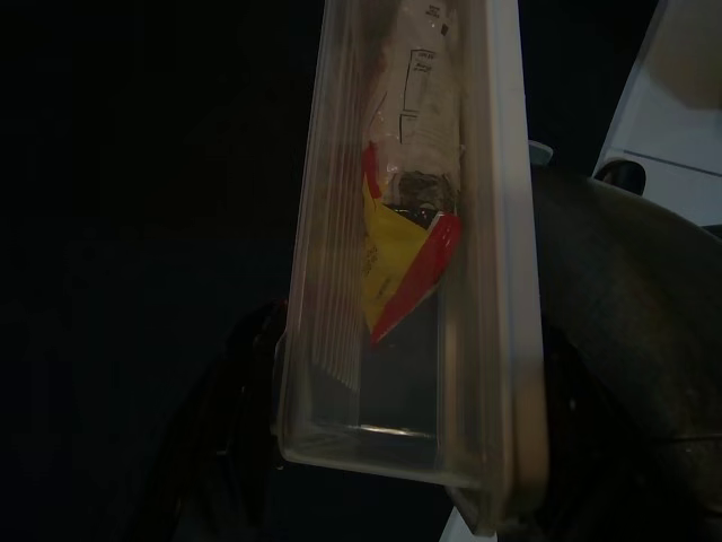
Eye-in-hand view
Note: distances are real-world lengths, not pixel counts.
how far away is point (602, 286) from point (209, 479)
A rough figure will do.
0.10 m
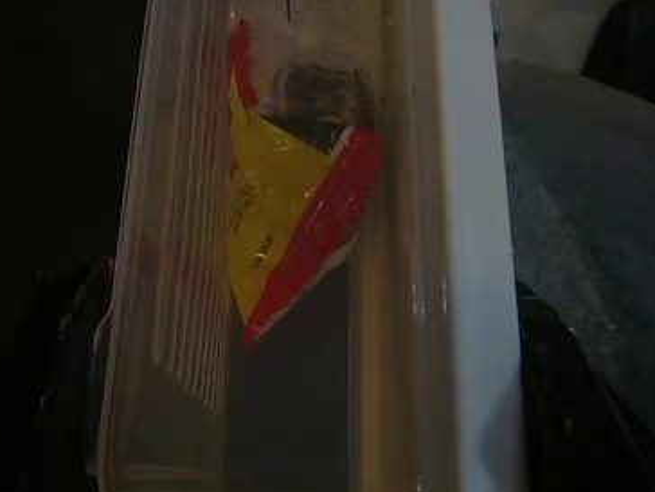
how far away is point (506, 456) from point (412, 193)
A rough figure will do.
0.04 m
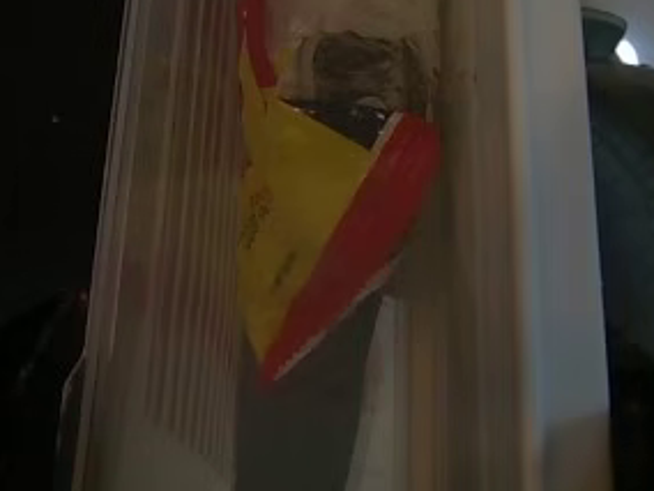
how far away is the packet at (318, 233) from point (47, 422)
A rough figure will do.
0.04 m
